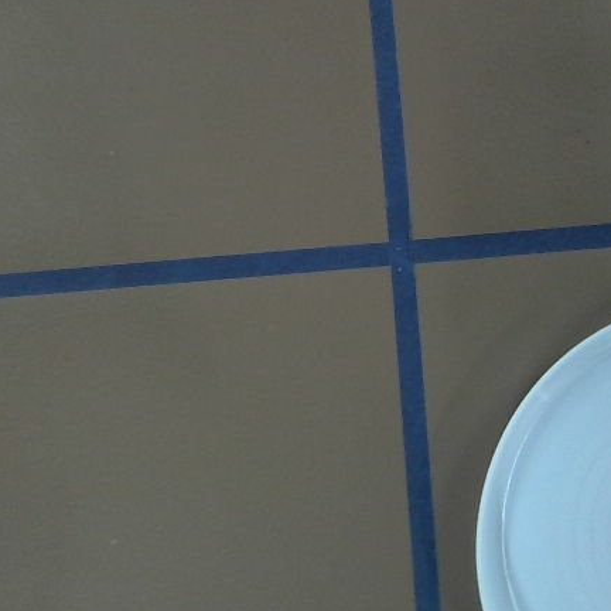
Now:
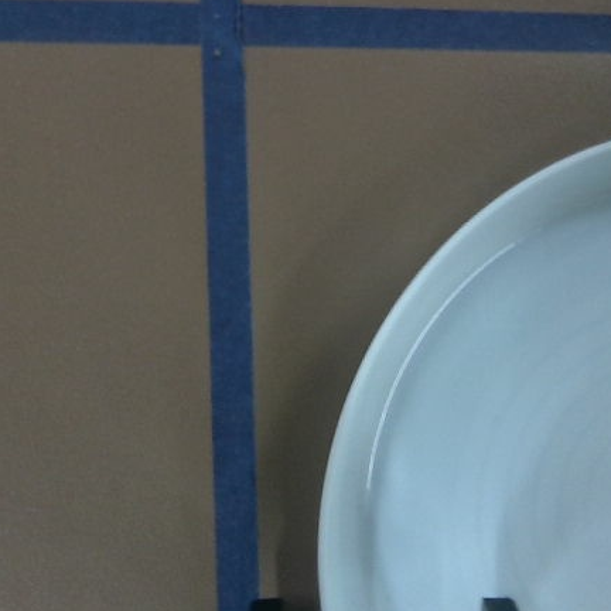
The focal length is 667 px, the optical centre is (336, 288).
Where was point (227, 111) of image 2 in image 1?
[406, 302]
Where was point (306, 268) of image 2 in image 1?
[457, 390]
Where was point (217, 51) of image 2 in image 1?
[399, 268]
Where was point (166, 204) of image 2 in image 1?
[374, 357]
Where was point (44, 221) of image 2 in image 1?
[309, 371]
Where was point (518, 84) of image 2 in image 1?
[582, 270]
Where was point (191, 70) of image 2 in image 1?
[385, 280]
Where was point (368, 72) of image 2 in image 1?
[487, 272]
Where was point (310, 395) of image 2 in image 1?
[464, 466]
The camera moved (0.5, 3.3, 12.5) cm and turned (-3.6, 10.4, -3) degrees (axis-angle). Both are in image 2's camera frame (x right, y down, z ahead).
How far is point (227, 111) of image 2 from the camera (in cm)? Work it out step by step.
Match in image 1: (406, 302)
Lens distortion: small
Without the rotation = (406, 302) rotated by (3.6, -10.4, 3) degrees = (285, 260)
Disparity in y = 260 - 111 = 149 px
Pixels from centre = 260 - 288 = -28 px
Depth = (focal length · move down - pixels from centre · move ahead) / disparity = (667 · 3.3 - (-28) · 12.5) / 149 = (2201.1 - (-350)) / 149 = 2551.1 / 149 = 17.1 cm
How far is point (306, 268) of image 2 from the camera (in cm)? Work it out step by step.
Match in image 1: (457, 390)
Lens distortion: small
Without the rotation = (457, 390) rotated by (3.6, -10.4, 3) degrees = (330, 349)
Disparity in y = 349 - 268 = 81 px
Pixels from centre = 349 - 288 = 61 px
Depth = (focal length · move down - pixels from centre · move ahead) / disparity = (667 · 3.3 - 61 · 12.5) / 81 = (2201.1 - 762.5) / 81 = 1438.6 / 81 = 17.8 cm
